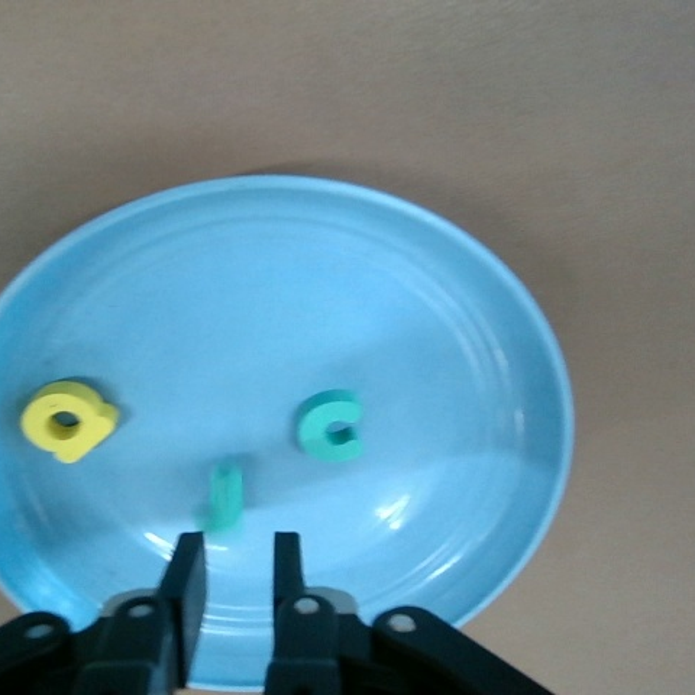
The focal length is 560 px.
1. The blue plate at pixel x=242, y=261 — how far ahead of the fingertips along the approach axis?
I'd say 10 mm.
2. Aligning with the blue plate. Lateral correction? Vertical correction?
Shift it 1 mm to the right and 89 mm up.
